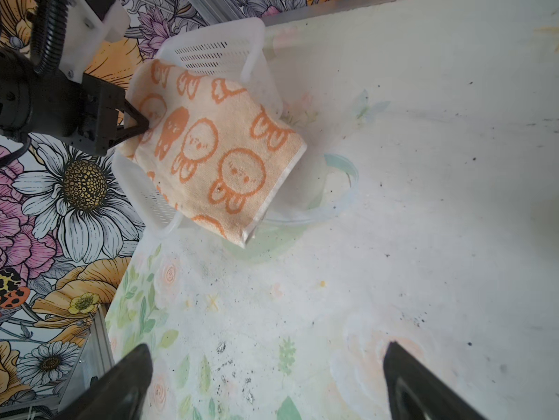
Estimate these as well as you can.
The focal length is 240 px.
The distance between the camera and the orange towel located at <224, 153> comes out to 26 centimetres.
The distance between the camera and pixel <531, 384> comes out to 15 centimetres.
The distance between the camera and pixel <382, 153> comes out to 25 centimetres.
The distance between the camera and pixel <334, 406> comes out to 21 centimetres.
